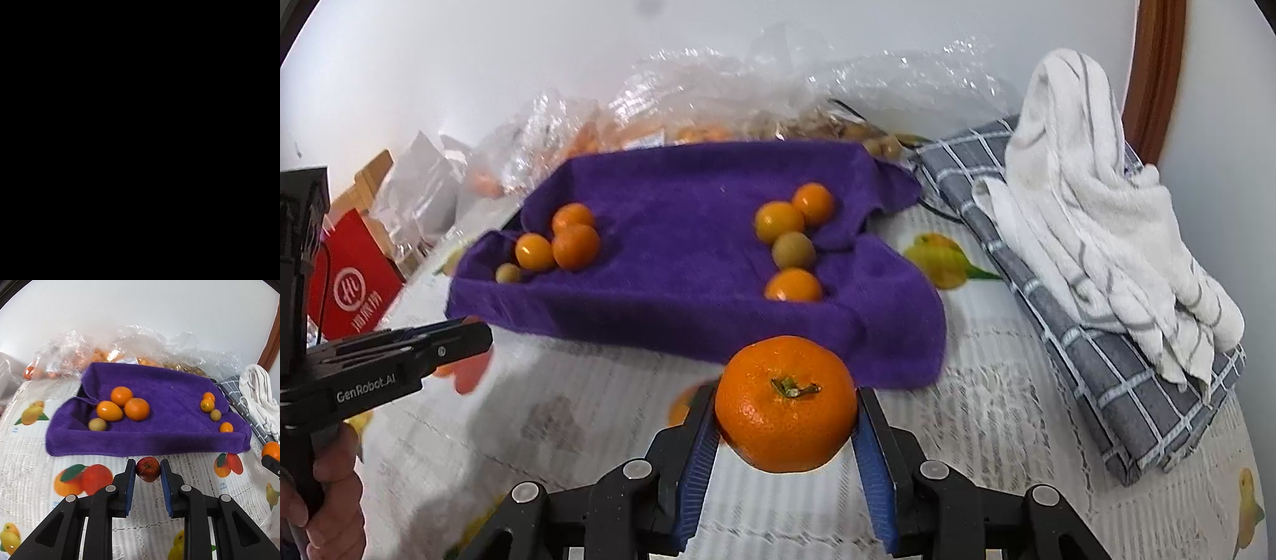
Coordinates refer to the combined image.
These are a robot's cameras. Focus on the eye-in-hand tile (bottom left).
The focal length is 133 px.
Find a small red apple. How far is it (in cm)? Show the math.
Position in the image: (148, 469)
Edges: (142, 458), (154, 481)
Size in the image = sqrt((154 - 142)**2 + (481 - 458)**2) = 26 px
Actual size ~ 2.4 cm
Distance from the camera = focal length * actual size / size in the image = 133 * 2.4 / 26 = 12.3 cm
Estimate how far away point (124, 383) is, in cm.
28.6
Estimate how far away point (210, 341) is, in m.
0.373
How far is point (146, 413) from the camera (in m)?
0.213
